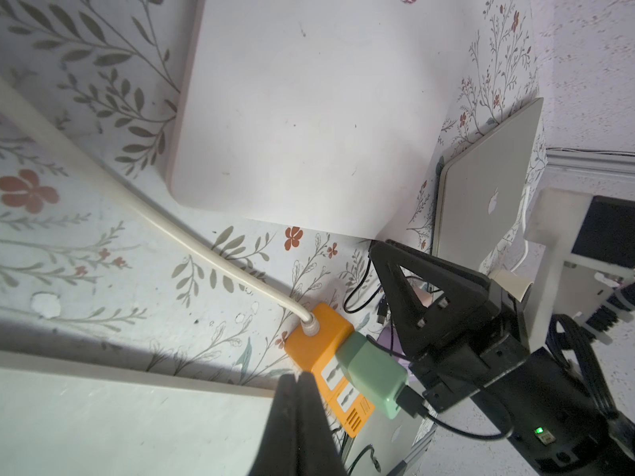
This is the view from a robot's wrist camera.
- Which one is more in the foreground, the surface at [460, 136] or the orange power strip seen at [320, 341]?
- Going with the orange power strip seen at [320, 341].
- Let me know the depth of the surface at [342, 336].
- Approximately 19.2 cm.
- From the camera, how far is the surface at [374, 75]?
- It's roughly 15.6 cm from the lens.
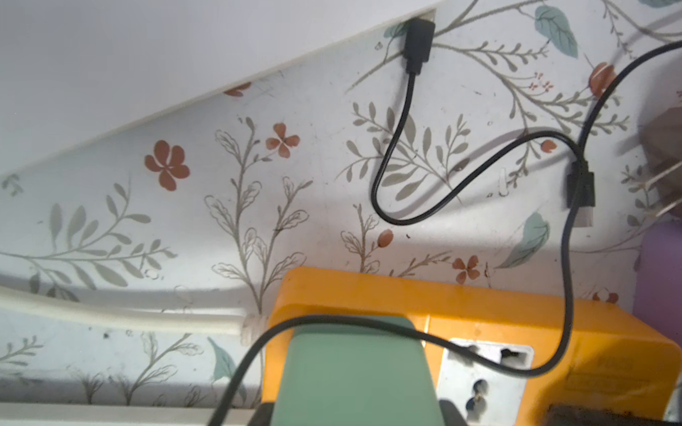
- Let me know the depth of the orange power strip seen at [601, 346].
- Approximately 10.9 cm.
- From the camera, how far is the floral bench seen at [270, 199]?
- It's roughly 13.4 cm from the lens.
